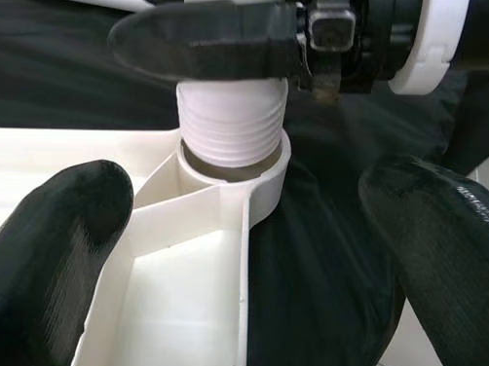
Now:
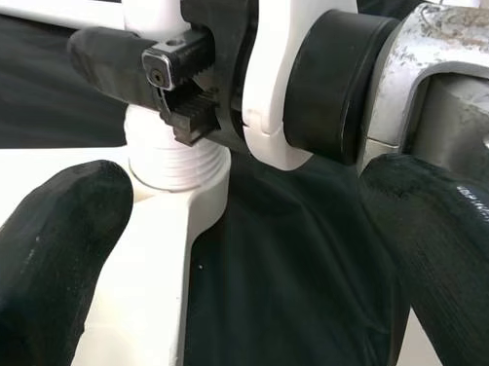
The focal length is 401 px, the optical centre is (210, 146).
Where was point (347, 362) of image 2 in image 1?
[348, 323]
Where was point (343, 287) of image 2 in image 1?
[345, 251]
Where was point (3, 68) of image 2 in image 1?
[2, 42]
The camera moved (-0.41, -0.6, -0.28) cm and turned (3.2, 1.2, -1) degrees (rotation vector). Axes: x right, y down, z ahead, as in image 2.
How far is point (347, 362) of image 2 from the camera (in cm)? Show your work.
Same point in image 1: (348, 323)
Lens distortion: small
Without the rotation = (348, 323) rotated by (-3.2, -1.2, 1) degrees = (339, 351)
Parallax in y = 351 - 362 = -11 px
Pixels from centre = 351 - 146 = 205 px
Depth = (focal length * move down - pixels from centre * move ahead) / parallax = (401 * (-0.6) - 205 * (-0.28)) / (-11) = (-240.6 - (-57.4)) / (-11) = -183.2 / (-11) = 16.7 cm
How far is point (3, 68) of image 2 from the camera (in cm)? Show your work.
Same point in image 1: (2, 42)
Lens distortion: small
Without the rotation = (2, 42) rotated by (-3.2, -1.2, 1) degrees = (-4, 61)
Parallax in x = -4 - 3 = -7 px, too small to triangulate
Depth ~ 33.4 cm
